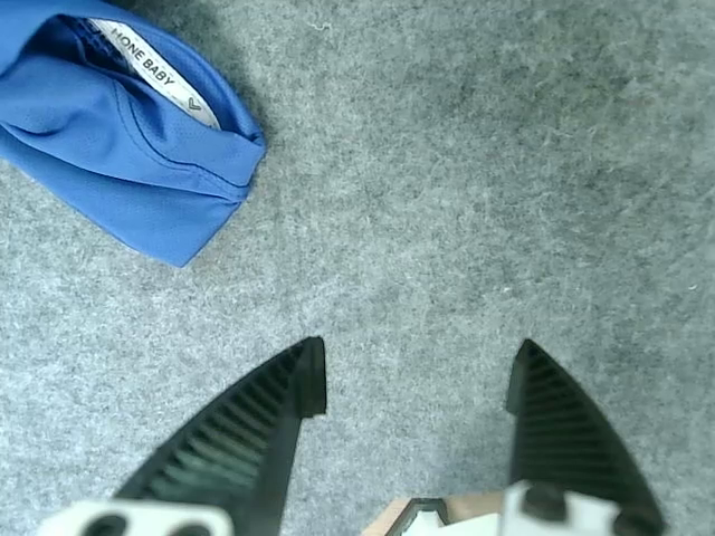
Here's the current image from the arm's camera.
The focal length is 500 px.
Input: Is the point at <346, 429> further away from the camera than the limp blue shirt near <124, 144>?
Output: Yep.
Input: Straight-line distance, the point at <398, 149> to the point at <675, 77>, in meters?
Output: 0.104
Input: How far would I have to move to get from the point at <346, 429> to the limp blue shirt near <124, 144> in a straight line, in meters?
Output: 0.148
Input: Tell me: the point at <48, 69> or the point at <398, 149>, which is nearer the camera?
Output: point at <48, 69>
